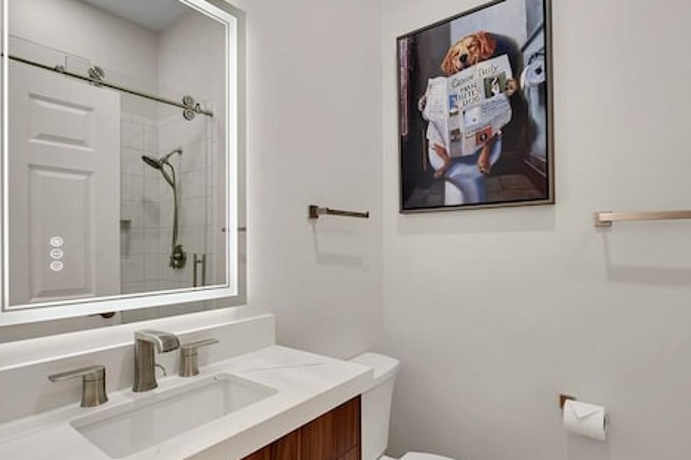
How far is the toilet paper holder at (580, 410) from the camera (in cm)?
135.4
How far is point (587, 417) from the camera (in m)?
1.258
